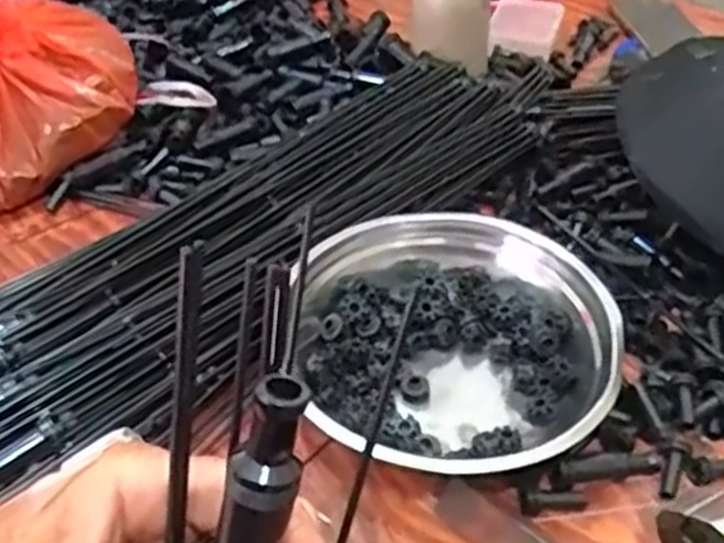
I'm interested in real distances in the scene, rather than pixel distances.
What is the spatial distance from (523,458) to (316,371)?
0.512 feet

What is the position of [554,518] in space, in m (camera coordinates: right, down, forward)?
(0.114, 0.146, 0.511)

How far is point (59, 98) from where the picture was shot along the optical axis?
2.484 ft

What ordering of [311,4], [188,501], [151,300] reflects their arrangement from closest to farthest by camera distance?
[188,501], [151,300], [311,4]

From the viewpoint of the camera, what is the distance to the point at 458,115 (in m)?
0.747

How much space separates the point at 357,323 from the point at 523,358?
117 mm

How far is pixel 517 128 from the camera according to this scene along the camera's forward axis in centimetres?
73.7

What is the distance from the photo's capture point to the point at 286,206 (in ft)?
2.208

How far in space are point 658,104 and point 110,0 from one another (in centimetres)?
68.9

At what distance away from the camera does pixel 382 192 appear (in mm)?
701

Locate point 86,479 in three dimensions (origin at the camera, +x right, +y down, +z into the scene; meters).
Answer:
(-0.081, 0.061, 0.256)

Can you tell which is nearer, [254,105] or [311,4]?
[254,105]

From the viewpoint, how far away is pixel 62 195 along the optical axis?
76.4cm

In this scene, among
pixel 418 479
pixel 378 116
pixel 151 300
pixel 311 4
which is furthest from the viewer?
pixel 311 4

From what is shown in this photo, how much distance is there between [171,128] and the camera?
2.594ft

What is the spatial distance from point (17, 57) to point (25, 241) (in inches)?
6.42

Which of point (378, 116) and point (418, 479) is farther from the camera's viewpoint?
point (378, 116)

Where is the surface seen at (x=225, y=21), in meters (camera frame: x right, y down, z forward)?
(-0.159, -0.292, 1.011)

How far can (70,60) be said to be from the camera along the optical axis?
77.9cm

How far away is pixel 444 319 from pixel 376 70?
0.371m

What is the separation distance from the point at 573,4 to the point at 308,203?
568 mm

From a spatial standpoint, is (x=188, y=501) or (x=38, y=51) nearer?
(x=188, y=501)

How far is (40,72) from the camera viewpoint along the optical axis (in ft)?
2.494
